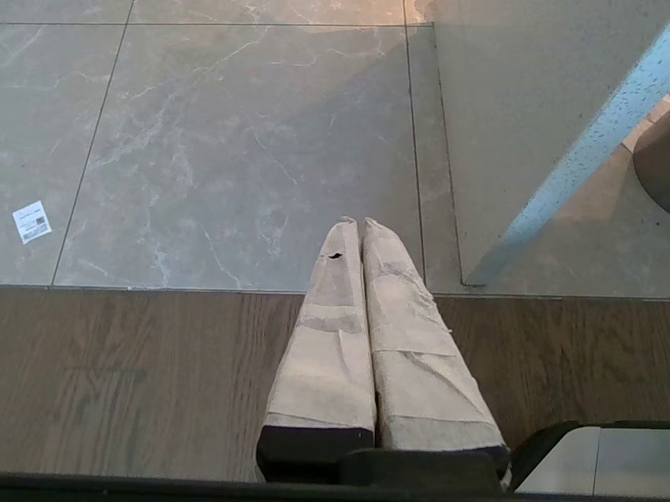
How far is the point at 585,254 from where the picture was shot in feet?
2.553

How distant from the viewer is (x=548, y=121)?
0.464 metres

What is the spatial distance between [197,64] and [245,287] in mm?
516

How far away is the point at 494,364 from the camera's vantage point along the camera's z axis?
70.1 cm

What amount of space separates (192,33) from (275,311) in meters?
0.666

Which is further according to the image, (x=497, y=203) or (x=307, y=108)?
(x=307, y=108)

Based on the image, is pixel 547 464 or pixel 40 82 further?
pixel 40 82

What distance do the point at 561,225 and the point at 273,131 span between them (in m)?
0.548

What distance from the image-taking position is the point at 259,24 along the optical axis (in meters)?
0.996

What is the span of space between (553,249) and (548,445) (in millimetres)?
438

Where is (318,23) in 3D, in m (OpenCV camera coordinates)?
(-0.038, -0.501, 1.001)

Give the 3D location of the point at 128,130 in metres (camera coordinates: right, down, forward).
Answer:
(-0.402, -0.234, 0.862)

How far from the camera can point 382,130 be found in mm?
878

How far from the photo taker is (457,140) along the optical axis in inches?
31.47

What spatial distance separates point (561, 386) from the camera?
2.266 feet

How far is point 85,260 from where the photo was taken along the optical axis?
0.742 m

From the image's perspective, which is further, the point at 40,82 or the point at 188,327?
the point at 40,82

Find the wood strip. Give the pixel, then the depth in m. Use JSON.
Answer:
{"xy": [78, 376], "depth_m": 0.665}
